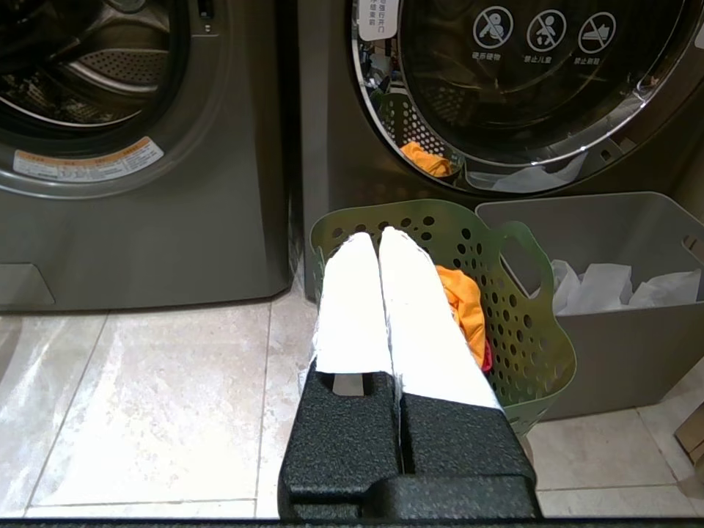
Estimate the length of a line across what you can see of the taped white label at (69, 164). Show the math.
True size ~ 24.8 cm
Edge pixels: (15, 170), (163, 155)
Size in the image = sqrt((163 - 15)**2 + (170 - 155)**2) = 149 px
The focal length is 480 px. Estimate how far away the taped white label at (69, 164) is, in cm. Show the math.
Depth = focal length * true size / size in the image = 480 * 24.8 / 149 = 79.9 cm
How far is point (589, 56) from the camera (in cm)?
68.7
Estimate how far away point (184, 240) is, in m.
0.881
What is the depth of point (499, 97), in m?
0.734
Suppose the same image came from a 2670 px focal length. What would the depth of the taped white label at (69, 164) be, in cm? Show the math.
Depth = focal length * true size / size in the image = 2670 * 24.8 / 149 = 444.4 cm
